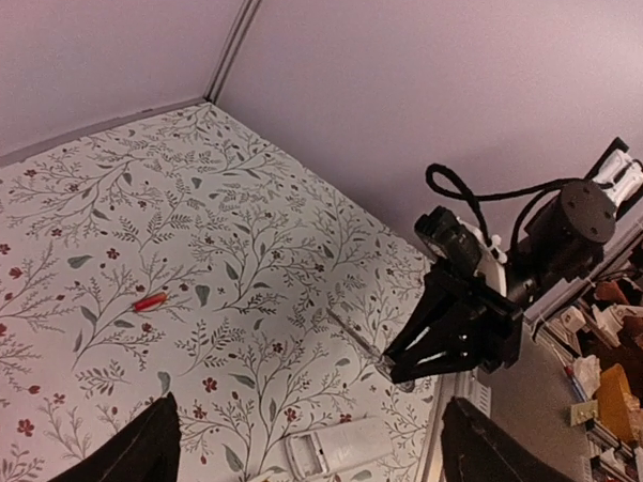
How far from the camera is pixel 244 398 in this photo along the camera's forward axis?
36.5 cm

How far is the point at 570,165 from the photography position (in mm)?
636

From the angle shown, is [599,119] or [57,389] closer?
[57,389]

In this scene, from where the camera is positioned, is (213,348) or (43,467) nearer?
(43,467)

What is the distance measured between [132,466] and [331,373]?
406mm

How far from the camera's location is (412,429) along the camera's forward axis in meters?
0.442

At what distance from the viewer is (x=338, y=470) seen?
1.108 ft

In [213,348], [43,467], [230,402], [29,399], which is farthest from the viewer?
[213,348]

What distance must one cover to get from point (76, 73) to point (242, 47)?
0.446 metres

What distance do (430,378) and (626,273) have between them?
587mm

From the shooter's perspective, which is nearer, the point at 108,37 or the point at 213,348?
the point at 213,348

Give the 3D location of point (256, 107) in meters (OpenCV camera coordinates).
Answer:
(-0.158, -0.327, 0.842)

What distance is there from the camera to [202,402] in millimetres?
337

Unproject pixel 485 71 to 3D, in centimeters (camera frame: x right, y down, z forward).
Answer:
(33.0, -33.8, 62.8)

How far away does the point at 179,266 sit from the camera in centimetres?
44.2

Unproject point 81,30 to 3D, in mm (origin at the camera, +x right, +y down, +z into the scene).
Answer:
(-353, -312, 396)

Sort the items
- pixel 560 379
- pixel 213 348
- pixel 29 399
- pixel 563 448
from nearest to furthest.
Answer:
pixel 29 399, pixel 213 348, pixel 563 448, pixel 560 379

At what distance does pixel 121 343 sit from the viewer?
0.332 meters

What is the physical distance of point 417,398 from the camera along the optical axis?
486 mm

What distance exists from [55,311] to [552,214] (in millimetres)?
477

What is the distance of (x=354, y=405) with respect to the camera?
428 mm

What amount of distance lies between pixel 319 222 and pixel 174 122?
357 millimetres

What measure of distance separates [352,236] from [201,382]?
42.4 centimetres
